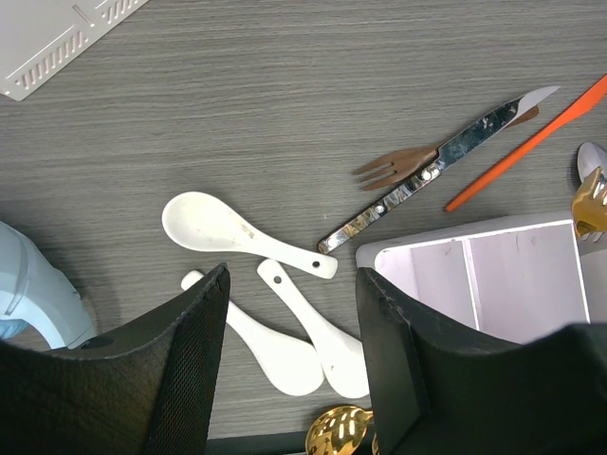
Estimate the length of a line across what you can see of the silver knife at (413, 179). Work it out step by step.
Actual size ≈ 22.5 cm
Edges: (318, 250), (539, 88)
Size in pixels = √((539 − 318)² + (250 − 88)²) = 274 px
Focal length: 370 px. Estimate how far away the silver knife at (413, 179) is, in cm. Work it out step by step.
Depth = focal length × actual size ÷ size in pixels = 370 × 22.5 ÷ 274 = 30.4 cm
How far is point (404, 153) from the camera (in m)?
0.300
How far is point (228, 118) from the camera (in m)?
0.294
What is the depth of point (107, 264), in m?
0.289
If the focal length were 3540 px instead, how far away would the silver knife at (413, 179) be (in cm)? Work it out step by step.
Depth = focal length × actual size ÷ size in pixels = 3540 × 22.5 ÷ 274 = 290.7 cm
